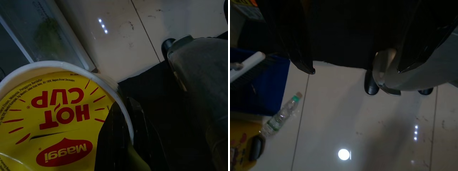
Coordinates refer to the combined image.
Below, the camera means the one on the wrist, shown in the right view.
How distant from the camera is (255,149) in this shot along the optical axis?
1.806 feet

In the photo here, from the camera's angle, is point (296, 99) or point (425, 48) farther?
point (296, 99)

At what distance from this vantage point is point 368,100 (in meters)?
0.62

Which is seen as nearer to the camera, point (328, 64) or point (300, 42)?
point (300, 42)

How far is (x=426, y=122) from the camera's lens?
1.947ft

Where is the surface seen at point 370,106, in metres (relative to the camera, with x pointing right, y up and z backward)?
(0.113, -0.100, -0.616)

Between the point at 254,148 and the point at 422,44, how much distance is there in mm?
662

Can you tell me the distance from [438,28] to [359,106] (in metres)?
0.57

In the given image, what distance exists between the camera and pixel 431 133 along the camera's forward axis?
593mm

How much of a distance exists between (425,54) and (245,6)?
68.3cm

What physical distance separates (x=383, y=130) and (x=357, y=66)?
11.57 inches

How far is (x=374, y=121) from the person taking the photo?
2.003 ft

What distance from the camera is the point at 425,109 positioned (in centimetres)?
59.9

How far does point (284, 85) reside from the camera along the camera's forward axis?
616 mm

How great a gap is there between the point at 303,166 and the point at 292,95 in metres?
0.30

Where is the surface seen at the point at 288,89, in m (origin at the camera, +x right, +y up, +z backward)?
(-0.236, -0.023, -0.611)

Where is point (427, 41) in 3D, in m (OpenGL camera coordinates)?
(0.044, 0.022, -0.075)

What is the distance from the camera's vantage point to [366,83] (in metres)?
0.61

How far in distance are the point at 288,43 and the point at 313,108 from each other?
56.8 centimetres

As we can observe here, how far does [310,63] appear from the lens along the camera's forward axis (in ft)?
0.33

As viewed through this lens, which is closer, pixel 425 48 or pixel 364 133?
pixel 425 48
